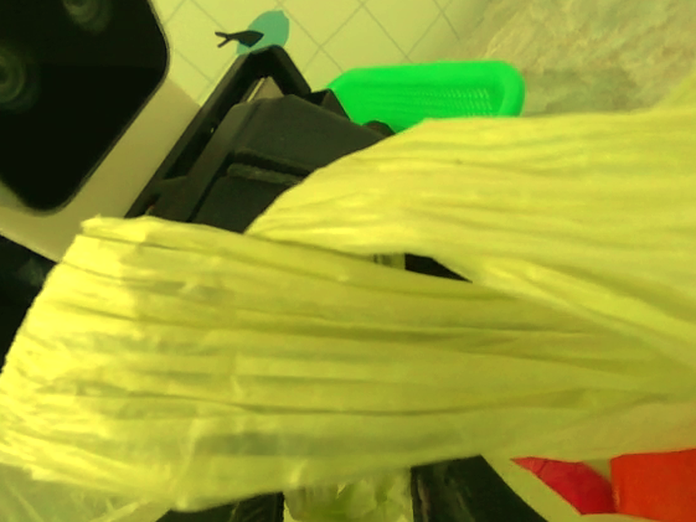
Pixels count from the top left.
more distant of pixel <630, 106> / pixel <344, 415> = Pixel <630, 106>.
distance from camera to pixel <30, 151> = 7.0 cm.
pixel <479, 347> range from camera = 6.8 cm.
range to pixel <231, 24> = 59.8 cm.
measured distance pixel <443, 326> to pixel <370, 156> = 3.9 cm.
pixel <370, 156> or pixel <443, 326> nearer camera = Pixel <443, 326>.
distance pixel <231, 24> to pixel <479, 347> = 63.7 cm.
